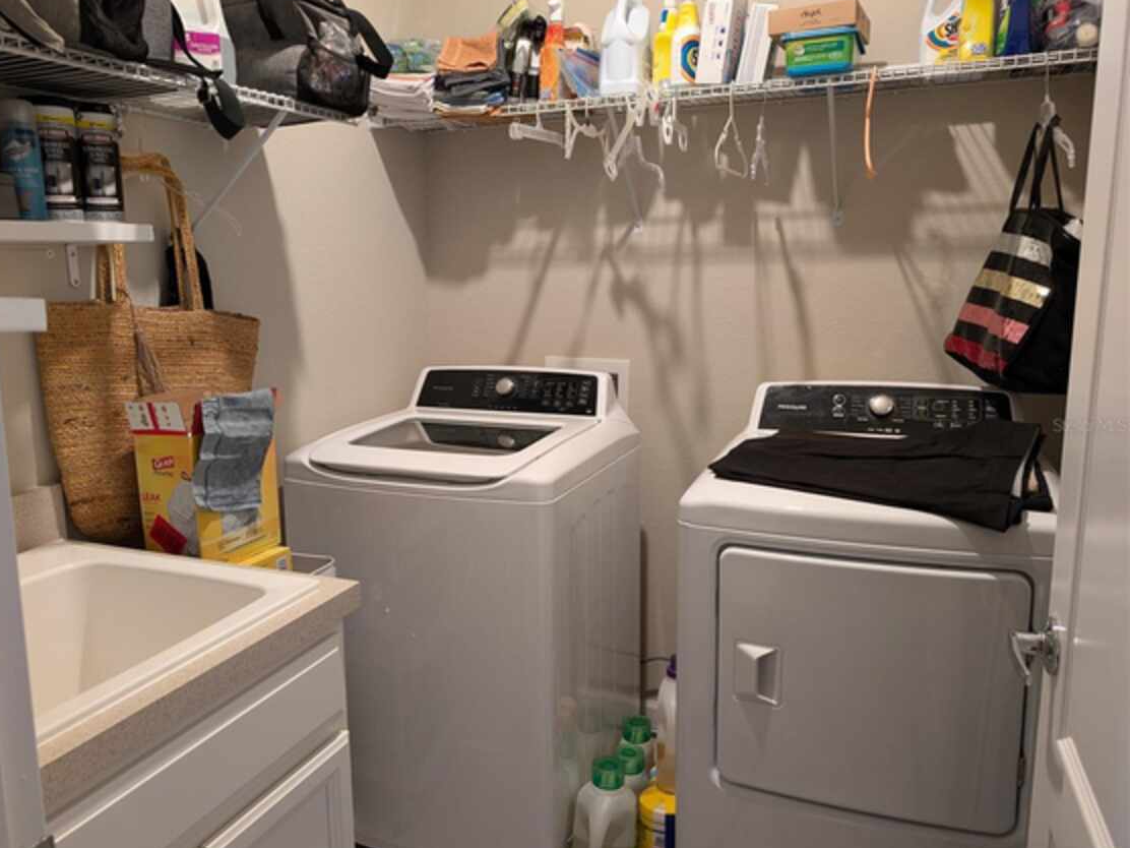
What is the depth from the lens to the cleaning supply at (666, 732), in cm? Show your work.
Opposite edges: (670, 656), (668, 791)
True size across the view ≈ 30.5 cm
Size in the image = √((670 − 668)² + (791 − 656)²) = 135 px
Focal length ≈ 900 px
Distance = focal length × true size / size in the image = 900 × 30.5 / 135 = 203.3 cm
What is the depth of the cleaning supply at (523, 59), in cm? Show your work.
Opposite edges: (528, 19), (513, 97)
True size across the view ≈ 21.1 cm
Size in the image = √((528 − 513)² + (97 − 19)²) = 79 px
Distance = focal length × true size / size in the image = 900 × 21.1 / 79 = 240.4 cm
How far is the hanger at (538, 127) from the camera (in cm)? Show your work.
Opposite edges: (507, 128), (563, 136)
True size across the view ≈ 16.8 cm
Size in the image = √((563 − 507)² + (136 − 128)²) = 57 px
Distance = focal length × true size / size in the image = 900 × 16.8 / 57 = 265.3 cm
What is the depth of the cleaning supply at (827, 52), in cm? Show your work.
Opposite edges: (782, 56), (865, 47)
True size across the view ≈ 19.4 cm
Size in the image = √((865 − 782)² + (56 − 47)²) = 83 px
Distance = focal length × true size / size in the image = 900 × 19.4 / 83 = 210.4 cm
